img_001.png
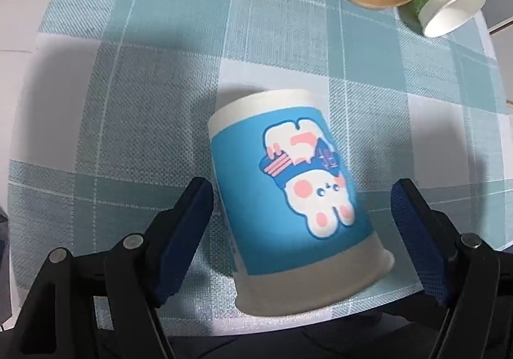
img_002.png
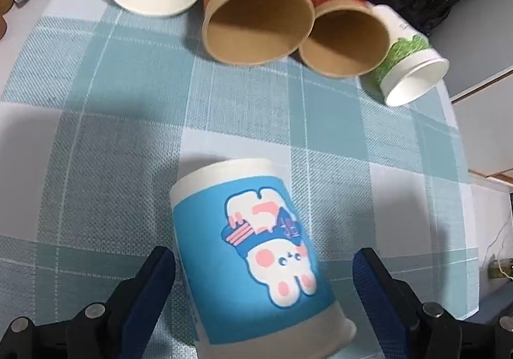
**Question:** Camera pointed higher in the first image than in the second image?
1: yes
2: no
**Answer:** 2

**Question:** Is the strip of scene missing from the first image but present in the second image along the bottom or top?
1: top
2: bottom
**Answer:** 1

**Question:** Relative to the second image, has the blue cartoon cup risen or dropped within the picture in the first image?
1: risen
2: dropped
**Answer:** 1

